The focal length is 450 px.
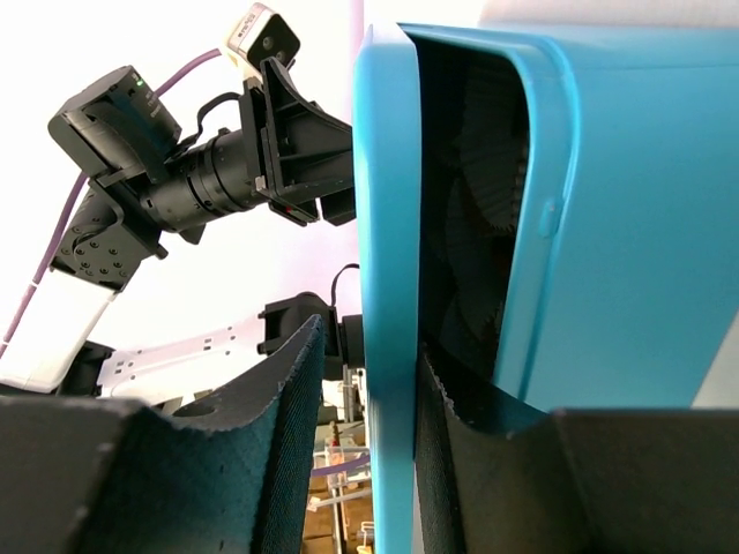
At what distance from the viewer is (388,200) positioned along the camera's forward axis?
9.5 cm

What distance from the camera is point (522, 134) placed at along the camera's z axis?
0.168 m

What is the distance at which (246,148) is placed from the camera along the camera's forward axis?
0.298 metres

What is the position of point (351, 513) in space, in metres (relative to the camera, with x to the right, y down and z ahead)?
(-0.146, 1.767, 3.355)

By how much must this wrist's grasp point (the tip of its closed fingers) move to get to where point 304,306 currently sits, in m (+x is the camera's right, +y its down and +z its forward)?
(-0.072, 0.016, 0.357)

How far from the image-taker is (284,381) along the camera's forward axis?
0.096 metres

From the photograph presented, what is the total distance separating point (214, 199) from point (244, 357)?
0.691 feet

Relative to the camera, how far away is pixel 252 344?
485 mm

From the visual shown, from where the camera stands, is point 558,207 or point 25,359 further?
point 25,359

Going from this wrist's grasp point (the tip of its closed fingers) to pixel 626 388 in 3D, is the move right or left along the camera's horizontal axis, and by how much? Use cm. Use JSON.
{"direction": "right", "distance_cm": 6.6}

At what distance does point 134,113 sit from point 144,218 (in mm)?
85

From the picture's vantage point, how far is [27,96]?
62.2 cm

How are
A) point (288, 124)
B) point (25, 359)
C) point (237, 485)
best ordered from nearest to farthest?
point (237, 485)
point (288, 124)
point (25, 359)

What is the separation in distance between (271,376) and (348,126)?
0.221 meters

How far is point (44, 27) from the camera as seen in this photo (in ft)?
1.929

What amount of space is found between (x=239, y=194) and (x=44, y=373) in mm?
297

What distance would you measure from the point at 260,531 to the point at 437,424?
0.124 ft

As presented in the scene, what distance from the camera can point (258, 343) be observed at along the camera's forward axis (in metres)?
0.482

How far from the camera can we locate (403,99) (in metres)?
0.089

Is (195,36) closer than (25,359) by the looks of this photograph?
No

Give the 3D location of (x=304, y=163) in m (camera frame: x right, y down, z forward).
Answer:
(-0.043, -0.073, 0.290)

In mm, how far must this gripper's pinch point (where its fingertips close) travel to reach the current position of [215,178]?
217

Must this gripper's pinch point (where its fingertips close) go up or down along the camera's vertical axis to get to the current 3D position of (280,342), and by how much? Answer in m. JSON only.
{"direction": "down", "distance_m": 0.051}

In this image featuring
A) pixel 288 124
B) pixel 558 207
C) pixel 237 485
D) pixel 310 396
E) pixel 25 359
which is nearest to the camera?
pixel 237 485

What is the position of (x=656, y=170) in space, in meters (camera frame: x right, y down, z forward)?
(0.053, -0.020, 0.083)

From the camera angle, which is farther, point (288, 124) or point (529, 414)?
point (288, 124)

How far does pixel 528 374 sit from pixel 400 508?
0.067 m
